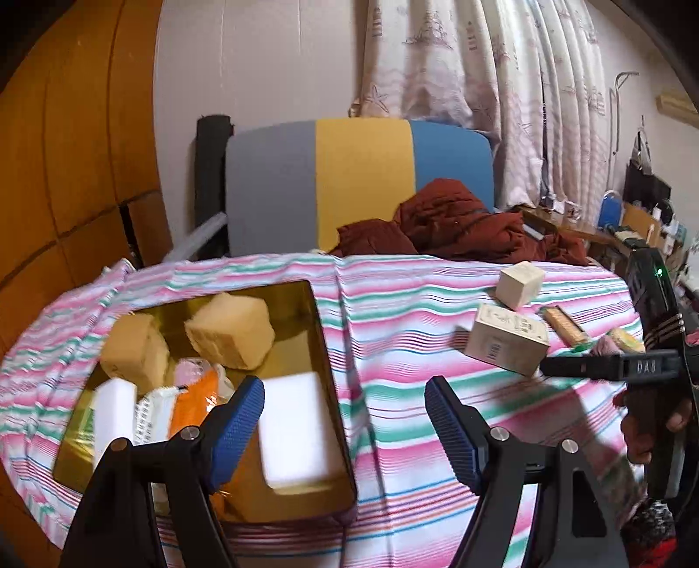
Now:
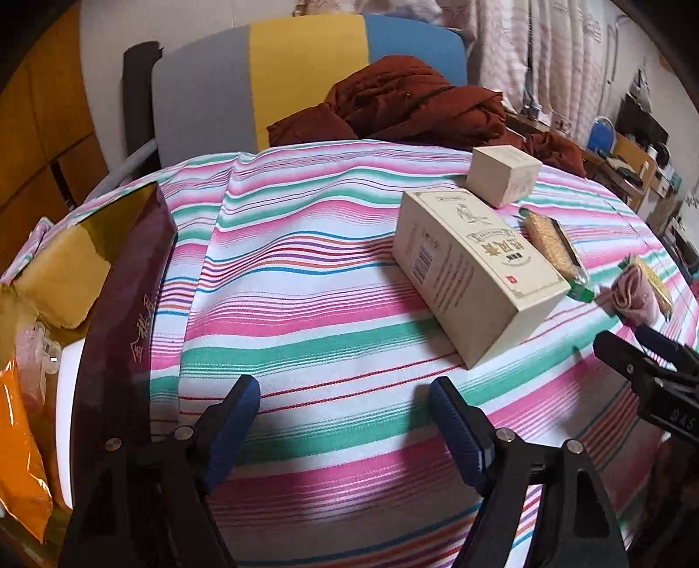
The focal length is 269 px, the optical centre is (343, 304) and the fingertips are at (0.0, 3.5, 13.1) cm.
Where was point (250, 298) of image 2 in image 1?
[392, 364]
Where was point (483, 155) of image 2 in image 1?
[506, 276]
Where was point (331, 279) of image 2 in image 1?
[432, 357]
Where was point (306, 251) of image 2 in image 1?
[413, 341]
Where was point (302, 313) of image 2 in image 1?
[421, 373]
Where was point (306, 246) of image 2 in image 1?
[412, 338]
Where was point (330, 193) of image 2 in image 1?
[416, 305]
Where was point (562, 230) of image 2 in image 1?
[568, 315]
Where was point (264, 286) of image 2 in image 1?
[397, 358]
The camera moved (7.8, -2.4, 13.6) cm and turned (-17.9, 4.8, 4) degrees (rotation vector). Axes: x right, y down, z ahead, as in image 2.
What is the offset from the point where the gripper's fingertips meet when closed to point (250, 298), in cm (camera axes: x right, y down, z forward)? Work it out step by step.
Same point in image 1: (392, 364)
Lens distortion: small
Corrected for the turn = (392, 364) rotated by (17.9, -4.8, -4) degrees = (369, 276)
Disparity in x = 369 − 250 = 119 px
Pixels from centre = 369 − 343 = 26 px
Depth = (focal length × move right − pixels from centre × move ahead) / disparity = (269 × 7.8 − 26 × 13.6) / 119 = (2098.2 − 353.6) / 119 = 1744.6 / 119 = 14.7 cm
Right of the camera ≈ -5.3 cm
Down from the camera ≈ -0.4 cm
Offset = (right, down, depth) − fingertips = (-5.3, -0.4, 14.7) − (0.0, 3.5, 13.1) = (-5.3, -3.9, 1.6) cm
Between the fingers? no
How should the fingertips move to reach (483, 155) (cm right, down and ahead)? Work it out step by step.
Same point in image 1: (506, 276)
Lens distortion: too large to triangulate
Depth by eye ≈ 21.5 cm
Right of the camera ≈ 14.2 cm
Down from the camera ≈ -15.2 cm
Offset = (right, down, depth) − fingertips = (14.2, -15.2, 21.5) − (0.0, 3.5, 13.1) = (14.2, -18.7, 8.4) cm
Between the fingers? no
